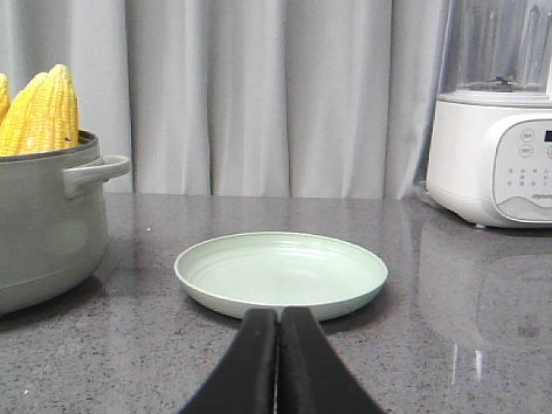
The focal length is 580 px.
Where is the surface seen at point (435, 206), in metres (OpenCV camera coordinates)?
(0.249, -0.001, 0.902)

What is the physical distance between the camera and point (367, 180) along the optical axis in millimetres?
949

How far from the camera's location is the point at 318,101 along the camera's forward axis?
0.930 metres

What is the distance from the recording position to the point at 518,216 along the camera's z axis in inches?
29.25

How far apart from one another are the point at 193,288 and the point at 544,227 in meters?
0.515

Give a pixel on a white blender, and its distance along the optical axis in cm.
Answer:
[522,90], 79.3 cm

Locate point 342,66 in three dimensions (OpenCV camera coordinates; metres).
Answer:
(0.105, -0.222, 0.912)

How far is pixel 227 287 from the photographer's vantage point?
0.544 metres

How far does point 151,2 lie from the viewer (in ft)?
2.902

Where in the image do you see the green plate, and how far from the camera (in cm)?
(281, 271), 58.3 cm

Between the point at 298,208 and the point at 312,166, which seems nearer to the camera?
the point at 298,208

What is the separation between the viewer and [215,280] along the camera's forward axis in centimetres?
55.5

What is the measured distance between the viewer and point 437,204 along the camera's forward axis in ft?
2.956

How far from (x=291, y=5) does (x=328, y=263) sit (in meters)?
0.463

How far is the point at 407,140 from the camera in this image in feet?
3.077

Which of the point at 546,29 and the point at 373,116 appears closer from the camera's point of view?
the point at 546,29

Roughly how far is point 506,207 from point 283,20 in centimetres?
42.0

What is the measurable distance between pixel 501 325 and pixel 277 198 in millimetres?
502

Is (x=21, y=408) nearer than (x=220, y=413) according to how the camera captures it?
No
